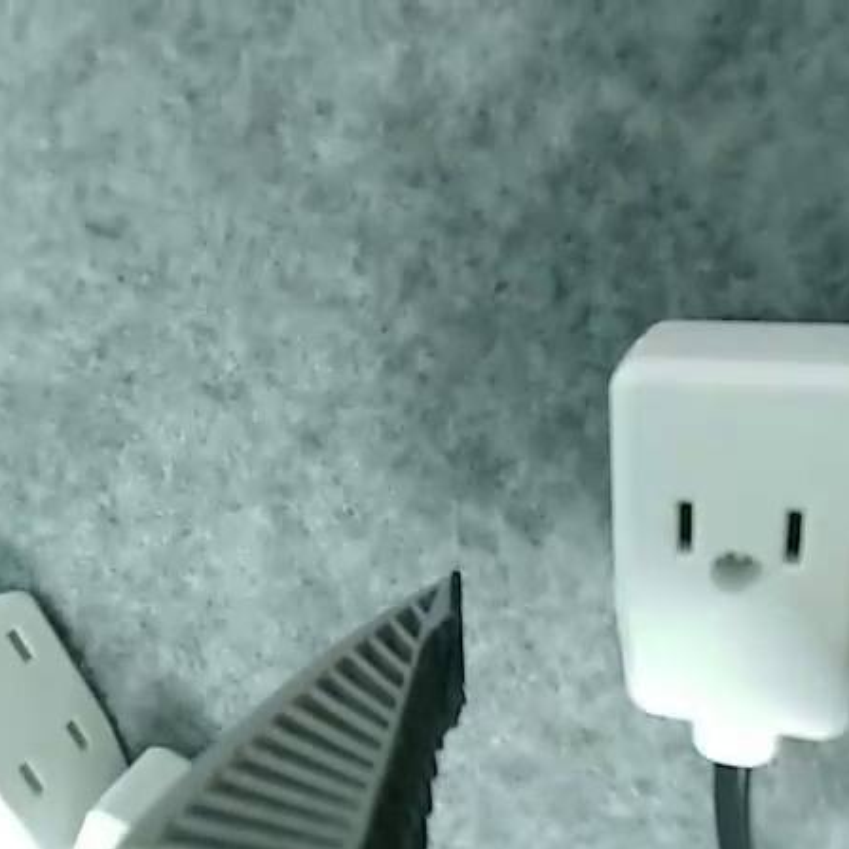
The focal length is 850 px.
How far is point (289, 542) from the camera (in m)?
0.146
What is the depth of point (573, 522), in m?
0.127
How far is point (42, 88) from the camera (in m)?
0.130
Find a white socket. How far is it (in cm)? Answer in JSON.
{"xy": [755, 522], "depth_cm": 9.5}
